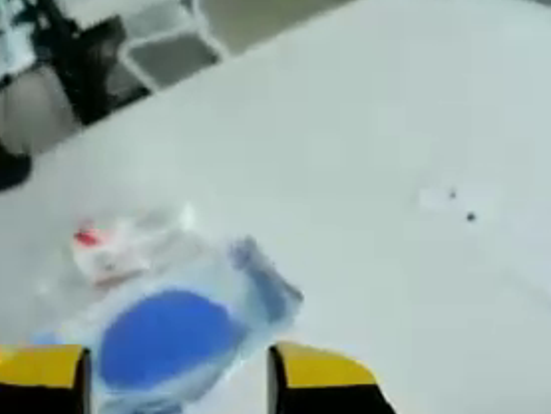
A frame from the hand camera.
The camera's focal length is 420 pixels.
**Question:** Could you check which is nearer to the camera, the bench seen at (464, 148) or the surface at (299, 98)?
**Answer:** bench seen at (464, 148)

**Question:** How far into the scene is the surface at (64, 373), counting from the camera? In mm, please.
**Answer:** 83

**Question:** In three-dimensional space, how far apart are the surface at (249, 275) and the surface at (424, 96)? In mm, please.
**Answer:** 327

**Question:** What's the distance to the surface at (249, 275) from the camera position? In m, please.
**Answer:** 0.344

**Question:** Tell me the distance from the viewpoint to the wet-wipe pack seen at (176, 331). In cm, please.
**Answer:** 31.3

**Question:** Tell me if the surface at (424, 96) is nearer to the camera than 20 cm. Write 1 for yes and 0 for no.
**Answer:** 0

